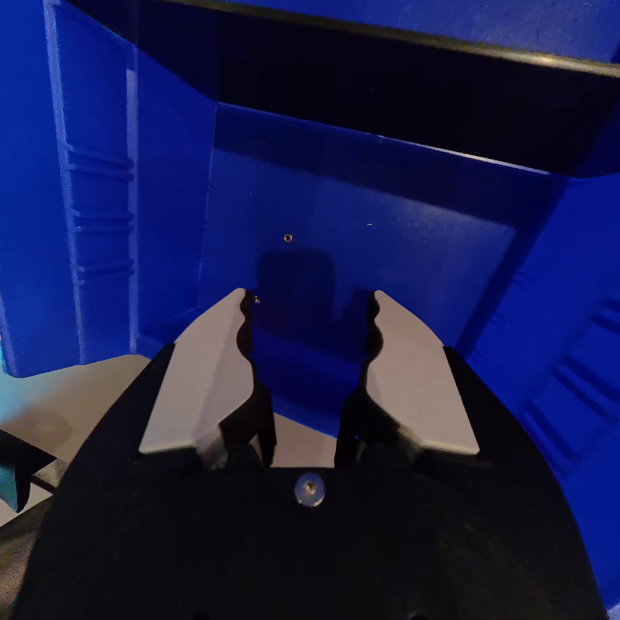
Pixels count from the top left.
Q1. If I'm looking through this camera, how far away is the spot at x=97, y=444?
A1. 6.1 cm

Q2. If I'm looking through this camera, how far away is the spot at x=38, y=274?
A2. 10.3 cm

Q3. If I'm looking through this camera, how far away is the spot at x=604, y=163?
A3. 9.3 cm

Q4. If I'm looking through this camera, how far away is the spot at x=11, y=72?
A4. 7.9 cm

